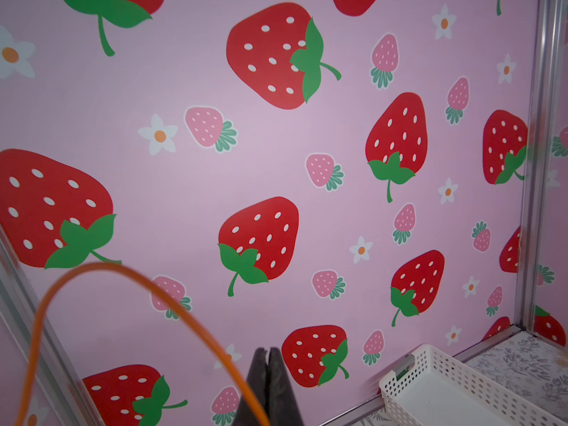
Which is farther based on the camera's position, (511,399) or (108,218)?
(511,399)

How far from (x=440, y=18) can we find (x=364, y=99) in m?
0.23

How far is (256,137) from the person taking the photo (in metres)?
0.46

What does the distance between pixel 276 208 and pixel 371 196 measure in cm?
23.2

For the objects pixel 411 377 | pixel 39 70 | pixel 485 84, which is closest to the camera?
pixel 39 70

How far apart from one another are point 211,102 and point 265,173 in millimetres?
154

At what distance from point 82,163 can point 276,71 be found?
14.45 inches

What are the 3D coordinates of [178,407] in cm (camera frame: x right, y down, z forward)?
(-23.2, 39.9, 48.9)

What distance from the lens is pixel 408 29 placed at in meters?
0.52

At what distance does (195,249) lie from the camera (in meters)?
0.46

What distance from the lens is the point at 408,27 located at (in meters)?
0.53

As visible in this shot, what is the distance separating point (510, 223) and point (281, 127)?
0.74m

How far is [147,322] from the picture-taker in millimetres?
442

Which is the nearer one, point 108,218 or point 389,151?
point 108,218

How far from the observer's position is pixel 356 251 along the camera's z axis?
0.58m

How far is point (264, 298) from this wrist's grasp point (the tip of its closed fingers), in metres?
0.45

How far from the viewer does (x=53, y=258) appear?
14.68 inches

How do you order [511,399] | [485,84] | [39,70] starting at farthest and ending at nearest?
1. [485,84]
2. [511,399]
3. [39,70]

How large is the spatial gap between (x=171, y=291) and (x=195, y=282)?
4.8 centimetres

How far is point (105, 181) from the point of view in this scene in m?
0.39

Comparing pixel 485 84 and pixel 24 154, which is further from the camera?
pixel 485 84

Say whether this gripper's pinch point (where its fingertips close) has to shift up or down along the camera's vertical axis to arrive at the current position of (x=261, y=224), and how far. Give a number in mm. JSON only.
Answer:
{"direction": "up", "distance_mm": 31}

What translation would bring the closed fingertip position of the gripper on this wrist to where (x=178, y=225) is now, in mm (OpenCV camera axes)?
(-193, -32, 345)

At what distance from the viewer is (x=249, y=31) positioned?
1.408ft

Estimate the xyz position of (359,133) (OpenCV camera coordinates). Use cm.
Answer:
(16.0, -15.9, 53.1)

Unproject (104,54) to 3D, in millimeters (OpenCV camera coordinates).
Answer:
(-280, -231, 362)

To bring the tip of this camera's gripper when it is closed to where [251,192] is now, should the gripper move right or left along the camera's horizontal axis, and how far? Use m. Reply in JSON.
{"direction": "left", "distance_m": 0.060}
